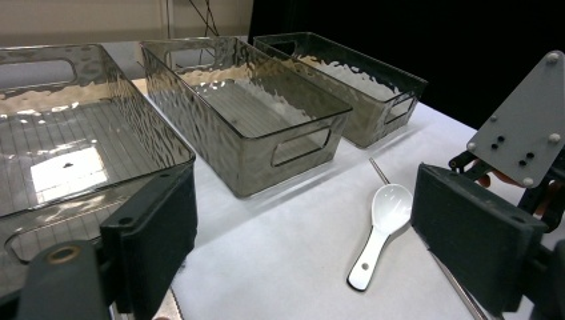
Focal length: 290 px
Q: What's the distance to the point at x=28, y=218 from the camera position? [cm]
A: 16.0 cm
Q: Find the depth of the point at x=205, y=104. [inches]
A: 11.3 in
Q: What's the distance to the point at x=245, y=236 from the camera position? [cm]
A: 26.3 cm
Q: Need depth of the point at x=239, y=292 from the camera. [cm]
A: 22.1 cm
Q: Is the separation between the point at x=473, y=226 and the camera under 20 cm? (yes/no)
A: yes
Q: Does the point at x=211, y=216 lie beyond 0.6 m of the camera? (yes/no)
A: no
